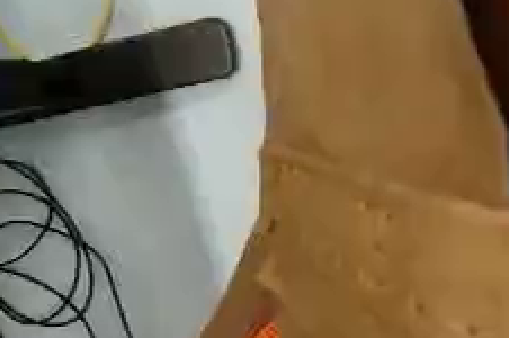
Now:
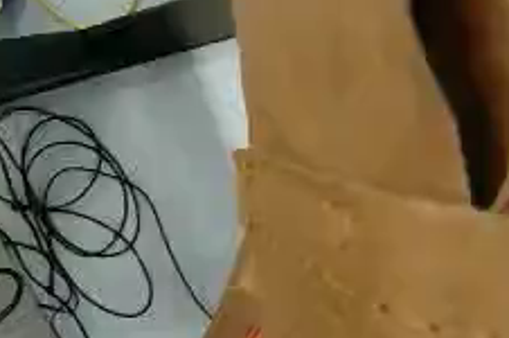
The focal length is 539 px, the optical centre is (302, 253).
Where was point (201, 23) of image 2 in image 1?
[175, 63]
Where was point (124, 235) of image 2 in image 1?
[74, 302]
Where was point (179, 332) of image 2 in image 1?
out of view
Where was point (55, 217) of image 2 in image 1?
out of view
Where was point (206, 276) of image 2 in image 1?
out of view
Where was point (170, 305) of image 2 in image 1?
out of view
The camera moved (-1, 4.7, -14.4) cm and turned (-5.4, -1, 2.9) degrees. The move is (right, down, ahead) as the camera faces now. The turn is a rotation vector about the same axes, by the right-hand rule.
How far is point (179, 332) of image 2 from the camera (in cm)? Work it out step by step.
In image 1: out of view, so can't triangulate
Estimated depth ≈ 105.6 cm
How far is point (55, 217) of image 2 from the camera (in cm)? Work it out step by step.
In image 1: out of view, so can't triangulate
Estimated depth ≈ 100.5 cm
